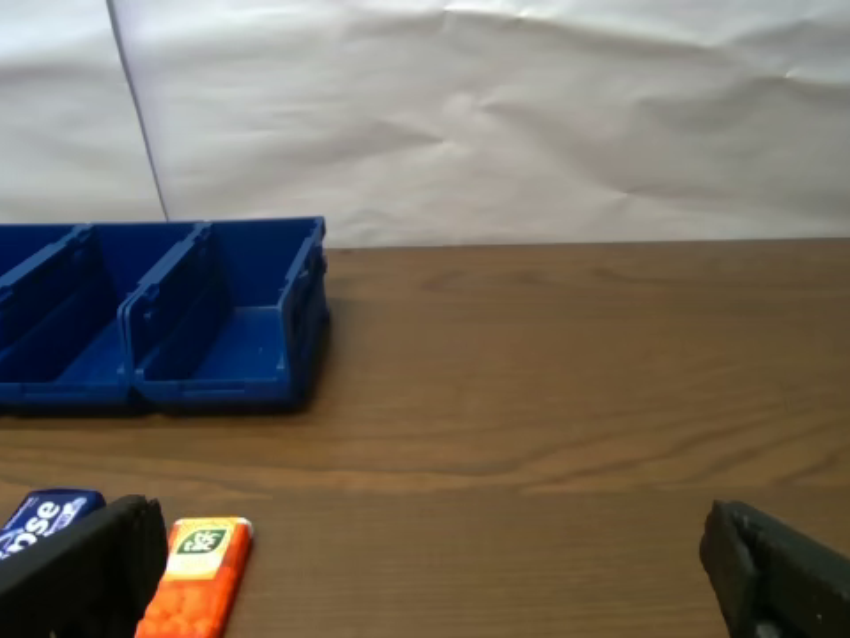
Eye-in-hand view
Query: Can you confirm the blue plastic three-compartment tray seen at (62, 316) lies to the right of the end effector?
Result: No
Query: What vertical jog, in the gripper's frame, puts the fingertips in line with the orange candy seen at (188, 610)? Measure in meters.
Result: You'd move 0.149 meters down.
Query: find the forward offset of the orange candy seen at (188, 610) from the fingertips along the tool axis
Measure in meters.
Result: About 0.083 meters, forward only.
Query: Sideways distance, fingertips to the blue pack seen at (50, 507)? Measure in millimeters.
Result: Best guess: 192 millimeters to the left.
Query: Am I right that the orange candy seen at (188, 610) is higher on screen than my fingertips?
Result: No.
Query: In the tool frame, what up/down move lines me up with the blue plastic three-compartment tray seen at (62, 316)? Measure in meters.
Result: Move 0.122 meters down.
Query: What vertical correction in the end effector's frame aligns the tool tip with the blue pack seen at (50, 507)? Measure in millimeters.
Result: Move the gripper 137 millimeters down.
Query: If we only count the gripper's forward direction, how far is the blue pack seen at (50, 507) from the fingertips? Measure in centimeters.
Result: Looks like 12.7 centimeters.
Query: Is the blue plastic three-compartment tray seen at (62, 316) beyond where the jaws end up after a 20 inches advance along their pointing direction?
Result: No
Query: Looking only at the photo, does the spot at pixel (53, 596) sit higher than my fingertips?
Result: No.
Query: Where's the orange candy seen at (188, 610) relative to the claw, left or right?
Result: Left, no doubt.
